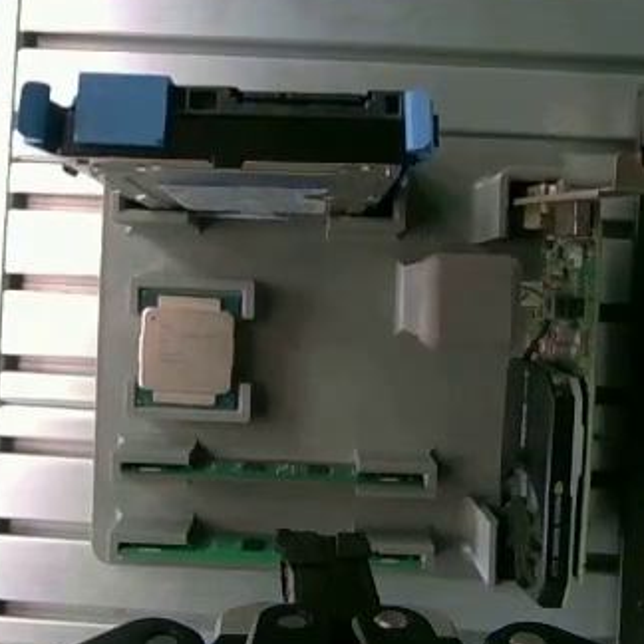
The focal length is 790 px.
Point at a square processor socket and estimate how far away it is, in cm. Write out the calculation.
Pixel: (189, 332)
Endpoints: (183, 404), (189, 299)
Size in the image = √((189 - 183)² + (404 - 299)²) = 105 px
Real size ≈ 4.8 cm
Depth = focal length × real size / size in the image = 790 × 4.8 / 105 = 36.1 cm
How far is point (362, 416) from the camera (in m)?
0.369
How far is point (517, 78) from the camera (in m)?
0.377
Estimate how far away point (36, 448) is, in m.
0.385
